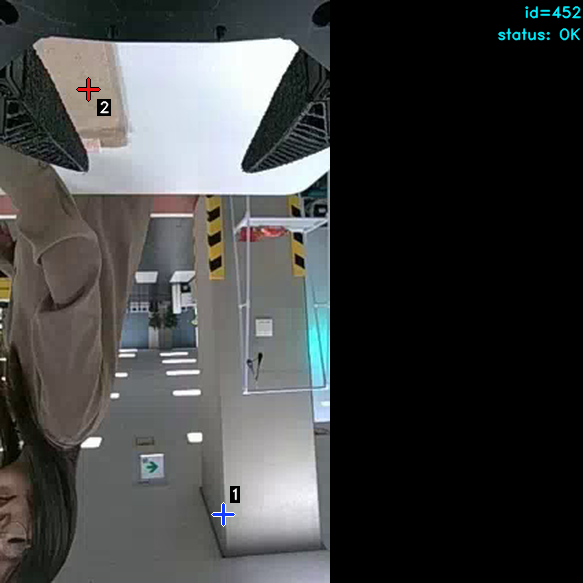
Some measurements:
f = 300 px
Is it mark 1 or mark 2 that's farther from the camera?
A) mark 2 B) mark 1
B)
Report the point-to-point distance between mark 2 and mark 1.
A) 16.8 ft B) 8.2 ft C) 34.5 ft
B)
